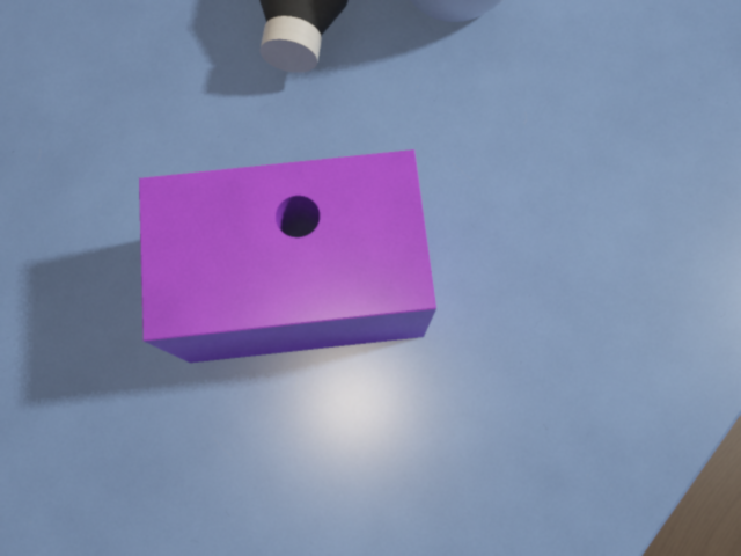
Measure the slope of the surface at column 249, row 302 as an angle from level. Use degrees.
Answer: 0°.
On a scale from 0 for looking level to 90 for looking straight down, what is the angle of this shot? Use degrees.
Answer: 76°.
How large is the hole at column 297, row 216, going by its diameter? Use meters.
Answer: 0.02 m.
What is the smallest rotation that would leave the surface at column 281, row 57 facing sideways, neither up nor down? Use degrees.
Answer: 0°.
